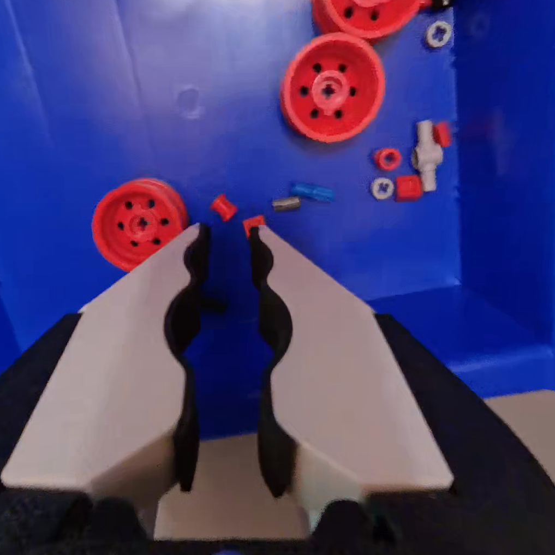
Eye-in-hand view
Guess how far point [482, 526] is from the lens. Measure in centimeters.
6.2 cm.
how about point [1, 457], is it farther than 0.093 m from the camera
no
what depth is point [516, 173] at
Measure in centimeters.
14.0 cm or so.
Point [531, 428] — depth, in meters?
0.215 m, roughly.
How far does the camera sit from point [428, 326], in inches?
Roughly 6.4 in.
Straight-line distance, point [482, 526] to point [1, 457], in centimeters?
Straight line: 6.9 cm.
